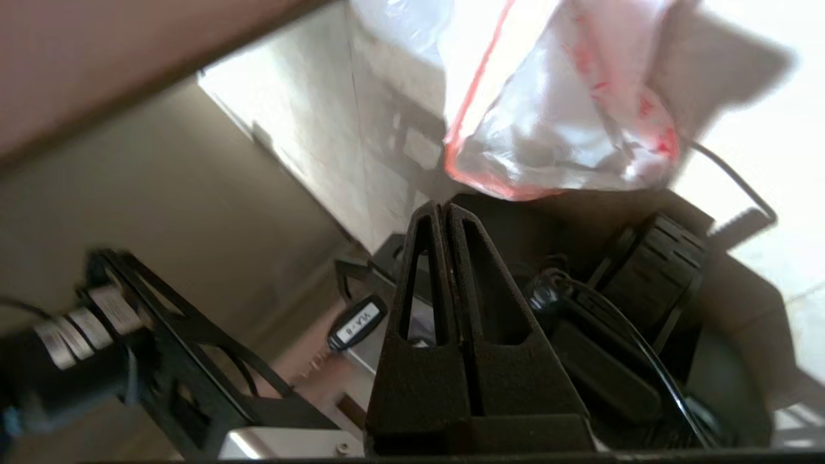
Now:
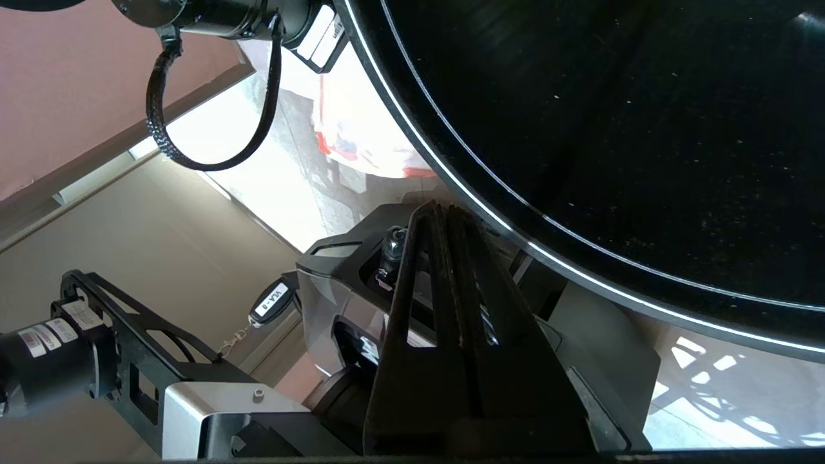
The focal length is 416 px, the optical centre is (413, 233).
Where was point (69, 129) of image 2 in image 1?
[104, 58]
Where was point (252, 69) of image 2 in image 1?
[327, 2]
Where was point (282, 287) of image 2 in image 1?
[372, 309]
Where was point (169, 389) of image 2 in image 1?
[233, 433]
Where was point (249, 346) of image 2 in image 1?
[266, 306]
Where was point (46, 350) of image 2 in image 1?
[75, 360]
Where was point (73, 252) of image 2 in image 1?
[77, 181]
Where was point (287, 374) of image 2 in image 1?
[303, 339]
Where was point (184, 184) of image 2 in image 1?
[204, 118]
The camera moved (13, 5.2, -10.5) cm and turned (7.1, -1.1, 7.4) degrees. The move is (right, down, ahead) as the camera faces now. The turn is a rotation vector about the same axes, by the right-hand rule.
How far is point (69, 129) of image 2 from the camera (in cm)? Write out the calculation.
Same point in image 1: (104, 58)
Lens distortion: small
Corrected for the turn = (104, 58) rotated by (-7.1, 1.1, -7.4) degrees = (112, 156)
Disparity in x = 112 - 69 = 43 px
Pixels from centre = 112 - 413 = -301 px
Depth = (focal length · move right - pixels from centre · move ahead) / disparity = (416 · 13 - (-301) · (-10.5)) / 43 = (5408 - 3160.5) / 43 = 2247.5 / 43 = 52.3 cm
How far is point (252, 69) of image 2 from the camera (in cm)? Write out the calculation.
Same point in image 1: (327, 2)
Lens distortion: small
Corrected for the turn = (327, 2) rotated by (-7.1, 1.1, -7.4) degrees = (316, 77)
Disparity in x = 316 - 252 = 64 px
Pixels from centre = 316 - 413 = -97 px
Depth = (focal length · move right - pixels from centre · move ahead) / disparity = (416 · 13 - (-97) · (-10.5)) / 64 = (5408 - 1018.5) / 64 = 4389.5 / 64 = 68.6 cm
